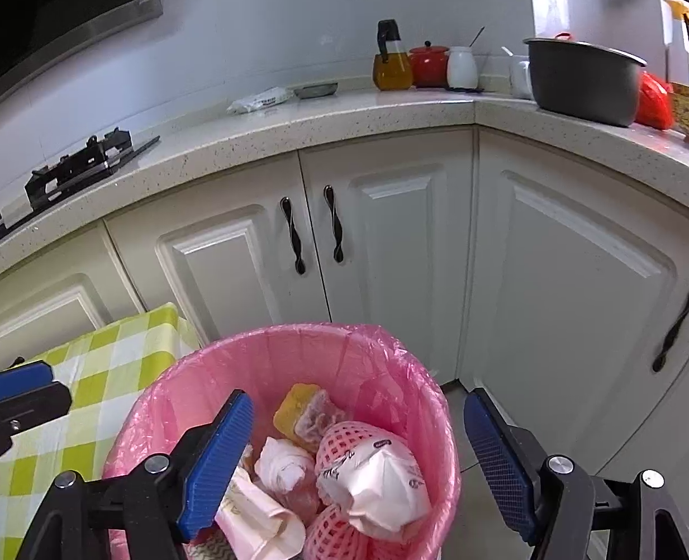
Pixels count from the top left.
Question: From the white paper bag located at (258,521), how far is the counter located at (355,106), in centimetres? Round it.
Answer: Close to 50 cm.

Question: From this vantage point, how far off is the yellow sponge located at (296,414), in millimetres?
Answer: Somewhere near 275 mm.

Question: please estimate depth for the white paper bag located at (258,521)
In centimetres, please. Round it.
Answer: Maybe 20 cm.

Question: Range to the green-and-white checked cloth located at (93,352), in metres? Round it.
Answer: The green-and-white checked cloth located at (93,352) sits about 0.40 m away.

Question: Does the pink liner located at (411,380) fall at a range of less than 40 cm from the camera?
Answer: Yes

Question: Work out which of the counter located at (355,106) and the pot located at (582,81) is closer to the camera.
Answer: The pot.

